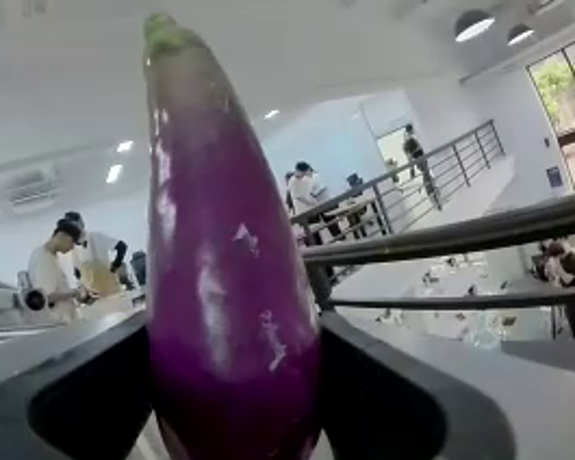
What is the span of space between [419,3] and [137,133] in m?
4.119

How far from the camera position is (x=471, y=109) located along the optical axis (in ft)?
17.761

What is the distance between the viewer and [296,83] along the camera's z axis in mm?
3247

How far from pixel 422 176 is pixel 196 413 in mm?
5035

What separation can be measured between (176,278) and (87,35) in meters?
2.870

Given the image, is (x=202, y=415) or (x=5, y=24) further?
(x=5, y=24)

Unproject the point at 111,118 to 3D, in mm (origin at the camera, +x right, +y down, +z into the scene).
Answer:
(-1328, -821, 2157)

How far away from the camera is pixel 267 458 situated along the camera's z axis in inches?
4.06

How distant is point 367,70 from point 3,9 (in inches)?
157.33

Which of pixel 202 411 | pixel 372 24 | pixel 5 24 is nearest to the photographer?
pixel 202 411

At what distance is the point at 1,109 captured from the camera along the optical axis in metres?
1.671

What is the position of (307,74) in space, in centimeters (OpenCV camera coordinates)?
(24.9, -167.3, 332.9)

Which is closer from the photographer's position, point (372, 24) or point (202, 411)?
point (202, 411)

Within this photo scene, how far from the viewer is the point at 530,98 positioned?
4822 millimetres

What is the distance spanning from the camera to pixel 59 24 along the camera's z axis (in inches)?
72.88

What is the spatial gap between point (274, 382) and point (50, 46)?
285.6cm

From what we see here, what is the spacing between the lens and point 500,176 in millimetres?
5134

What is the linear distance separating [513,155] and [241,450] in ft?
21.817

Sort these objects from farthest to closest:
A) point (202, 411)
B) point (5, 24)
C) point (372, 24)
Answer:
point (372, 24)
point (5, 24)
point (202, 411)

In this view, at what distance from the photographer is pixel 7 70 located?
1670 mm

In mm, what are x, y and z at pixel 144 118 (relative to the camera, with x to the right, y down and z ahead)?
(-1121, -861, 2311)

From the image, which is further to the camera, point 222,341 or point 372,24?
point 372,24

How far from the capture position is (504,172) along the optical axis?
17.094 ft
